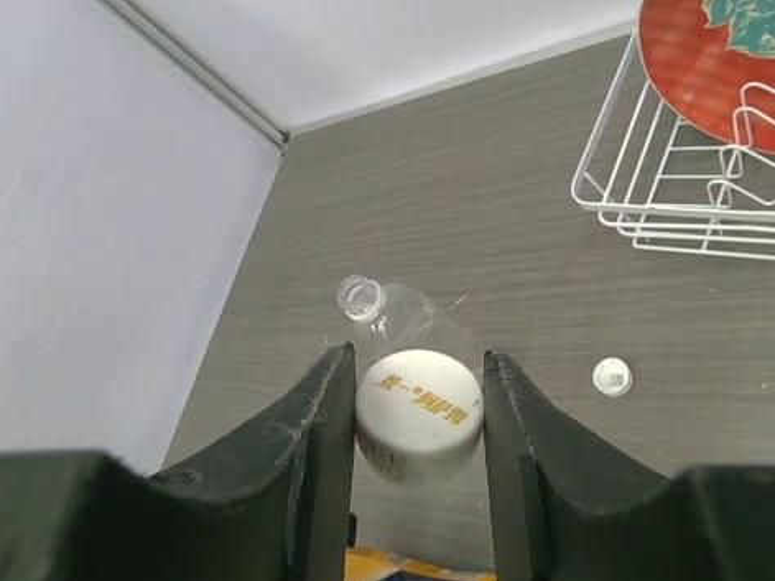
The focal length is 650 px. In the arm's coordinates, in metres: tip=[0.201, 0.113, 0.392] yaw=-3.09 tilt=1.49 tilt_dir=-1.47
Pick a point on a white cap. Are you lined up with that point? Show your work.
White cap: at (420, 402)
Where the gripper would land if lowered straight down: (423, 365)
Gap right in the picture ≈ 0.002 m
Gap up in the picture ≈ -0.012 m
Picture right, in the arm's axes = (cos(yaw), sin(yaw)) = (cos(-3.09), sin(-3.09)) = (-0.999, -0.052)
Picture up, in the arm's axes = (-sin(yaw), cos(yaw)) = (0.052, -0.999)
Move = gap right × picture right + gap up × picture up = 0.002 × (-0.999, -0.052) + (-0.012) × (0.052, -0.999) = (-0.003, 0.012) m
New position = tip + move = (0.201, 0.113) + (-0.003, 0.012) = (0.198, 0.125) m
Distance to move = √((-0.003)² + 0.012²) = 0.012 m
Lined up (within 0.02 m)? 0.012 < 0.02, so yes
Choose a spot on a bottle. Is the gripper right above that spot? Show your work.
Bottle: at (394, 316)
Where the gripper would land if lowered straight down: (423, 365)
Gap right in the picture ≈ -0.176 m
Gap up in the picture ≈ 0.179 m
Picture right, in the arm's axes = (cos(yaw), sin(yaw)) = (cos(-3.09), sin(-3.09)) = (-0.999, -0.052)
Picture up, in the arm's axes = (-sin(yaw), cos(yaw)) = (0.052, -0.999)
Move = gap right × picture right + gap up × picture up = -0.176 × (-0.999, -0.052) + 0.179 × (0.052, -0.999) = (0.185, -0.170) m
New position = tip + move = (0.201, 0.113) + (0.185, -0.170) = (0.386, -0.057) m
Distance to move = √(0.185² + (-0.170)²) = 0.251 m
Lined up (within 0.02 m)? 0.251 ≥ 0.02, so no
